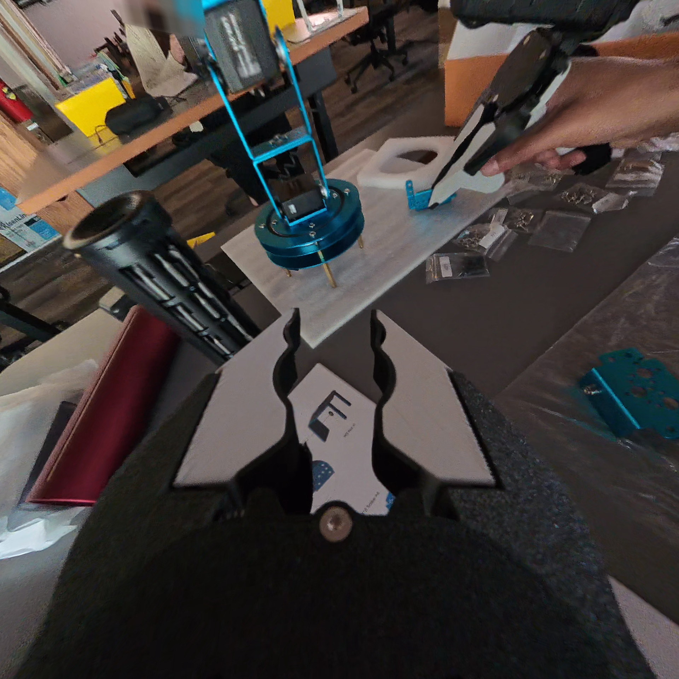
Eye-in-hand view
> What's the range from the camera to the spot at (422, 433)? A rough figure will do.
Looks like 0.07 m.
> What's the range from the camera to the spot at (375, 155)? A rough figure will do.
Looks like 0.45 m.
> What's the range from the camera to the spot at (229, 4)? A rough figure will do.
Looks like 0.18 m.
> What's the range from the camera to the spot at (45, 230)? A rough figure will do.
Looks like 2.89 m.
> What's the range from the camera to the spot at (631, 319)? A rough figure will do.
Looks like 0.23 m.
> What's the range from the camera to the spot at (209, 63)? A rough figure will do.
Looks like 0.20 m.
